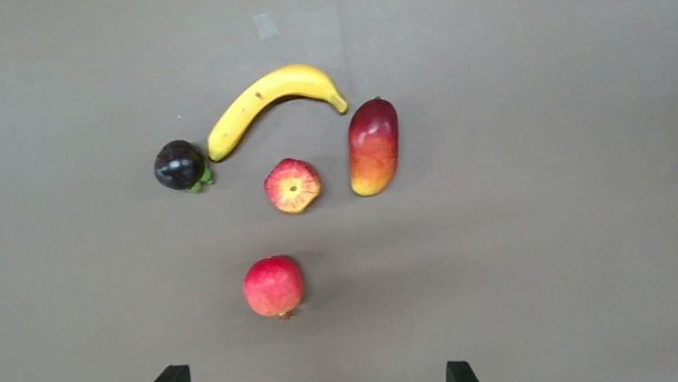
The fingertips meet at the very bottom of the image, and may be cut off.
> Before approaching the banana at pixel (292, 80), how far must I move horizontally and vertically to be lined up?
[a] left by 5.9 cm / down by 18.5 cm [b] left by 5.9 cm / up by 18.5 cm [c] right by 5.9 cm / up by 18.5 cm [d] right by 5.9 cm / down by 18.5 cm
b
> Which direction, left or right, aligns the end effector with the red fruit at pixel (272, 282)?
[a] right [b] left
b
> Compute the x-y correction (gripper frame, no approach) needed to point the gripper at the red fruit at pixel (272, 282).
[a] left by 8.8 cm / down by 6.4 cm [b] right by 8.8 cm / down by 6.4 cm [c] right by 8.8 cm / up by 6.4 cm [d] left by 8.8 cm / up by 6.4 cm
a
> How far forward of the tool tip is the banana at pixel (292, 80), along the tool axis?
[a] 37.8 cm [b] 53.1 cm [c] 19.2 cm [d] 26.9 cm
a
